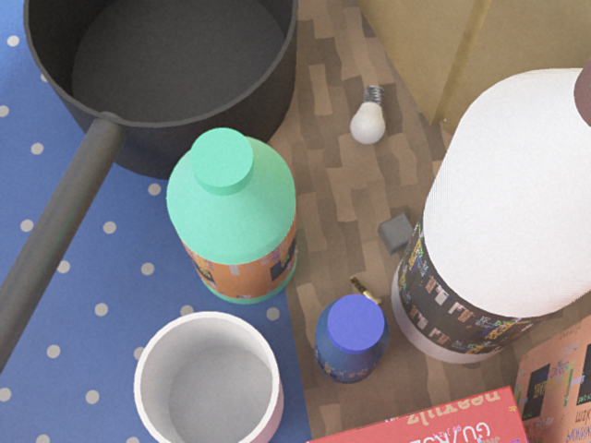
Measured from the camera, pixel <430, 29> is 50.0 centimetres away.
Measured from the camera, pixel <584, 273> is 30.7 centimetres away.
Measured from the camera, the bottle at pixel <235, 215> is 41.2 centimetres away.
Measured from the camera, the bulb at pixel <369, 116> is 55.8 centimetres away.
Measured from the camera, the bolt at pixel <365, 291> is 53.8 centimetres away.
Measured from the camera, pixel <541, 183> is 28.5 centimetres away.
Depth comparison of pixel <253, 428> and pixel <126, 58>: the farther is pixel <126, 58>.
